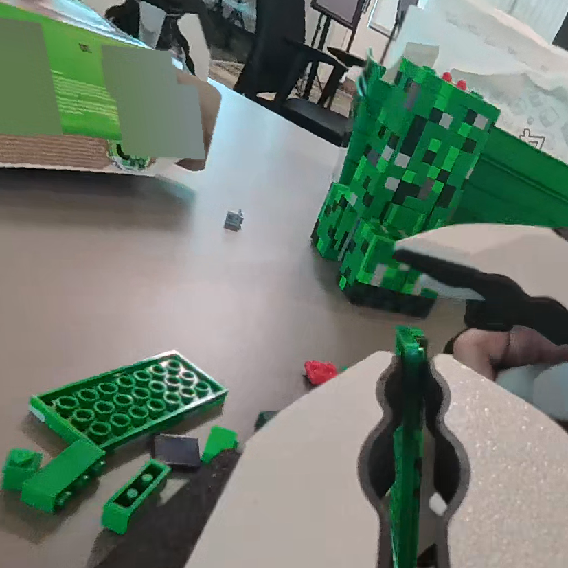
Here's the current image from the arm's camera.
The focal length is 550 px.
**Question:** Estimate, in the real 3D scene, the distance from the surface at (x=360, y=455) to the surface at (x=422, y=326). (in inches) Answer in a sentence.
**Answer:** Going straight from the surface at (x=360, y=455) to the surface at (x=422, y=326) covers 12.5 in.

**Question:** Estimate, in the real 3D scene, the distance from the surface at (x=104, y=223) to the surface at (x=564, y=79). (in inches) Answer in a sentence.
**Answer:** Going straight from the surface at (x=104, y=223) to the surface at (x=564, y=79) covers 18.3 in.

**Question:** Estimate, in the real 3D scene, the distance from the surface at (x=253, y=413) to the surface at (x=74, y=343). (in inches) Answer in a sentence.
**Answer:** Going straight from the surface at (x=253, y=413) to the surface at (x=74, y=343) covers 3.0 in.

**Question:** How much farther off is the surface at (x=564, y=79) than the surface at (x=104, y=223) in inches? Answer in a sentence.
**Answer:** Behind the surface at (x=104, y=223), at a greater camera distance, sits the surface at (x=564, y=79), by 7.8 in.

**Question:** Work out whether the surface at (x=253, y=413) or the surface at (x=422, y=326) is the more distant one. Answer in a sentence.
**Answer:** In this photo, of the surface at (x=253, y=413) and the surface at (x=422, y=326), the more distant one is the surface at (x=422, y=326).

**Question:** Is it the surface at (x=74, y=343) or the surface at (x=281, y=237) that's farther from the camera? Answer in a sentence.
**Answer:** Between the surface at (x=281, y=237) and the surface at (x=74, y=343), the one that lies farther from the camera is the surface at (x=281, y=237).

